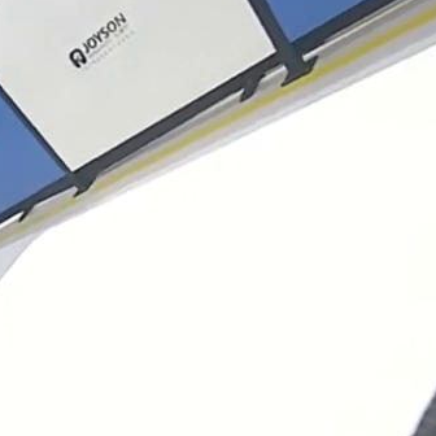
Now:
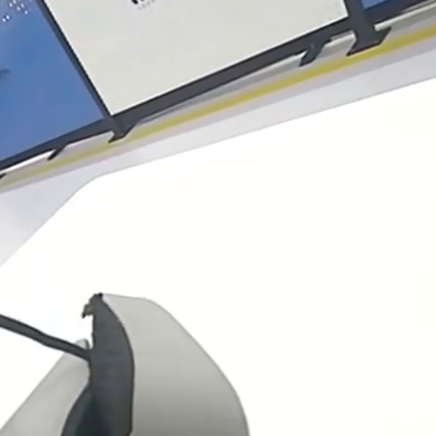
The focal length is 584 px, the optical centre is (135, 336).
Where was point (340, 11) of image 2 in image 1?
[268, 47]
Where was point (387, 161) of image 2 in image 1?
[267, 177]
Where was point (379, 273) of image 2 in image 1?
[257, 274]
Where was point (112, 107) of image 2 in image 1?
[71, 164]
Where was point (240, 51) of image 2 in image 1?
[184, 95]
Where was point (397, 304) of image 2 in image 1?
[270, 299]
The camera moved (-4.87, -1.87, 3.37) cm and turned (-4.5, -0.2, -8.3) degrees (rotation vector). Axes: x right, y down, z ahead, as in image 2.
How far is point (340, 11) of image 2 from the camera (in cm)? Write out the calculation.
In image 1: (268, 47)
Lens distortion: too large to triangulate
Depth by eye ~ 204.0 cm
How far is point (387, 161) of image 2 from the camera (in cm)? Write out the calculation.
In image 1: (267, 177)
Lens distortion: small
With the camera's turn undone = (267, 177) rotated by (4.5, 0.2, 8.3) degrees = (298, 148)
Parallax in x = 298 - 387 = -89 px
Pixels from centre = 298 - 135 = 163 px
Depth = (focal length * move right - pixels from centre * move ahead) / parallax = (584 * (-4.87) - 163 * 3.37) / (-89) = (-2844.08 - 549.31) / (-89) = -3393.39 / (-89) = 38.1 cm
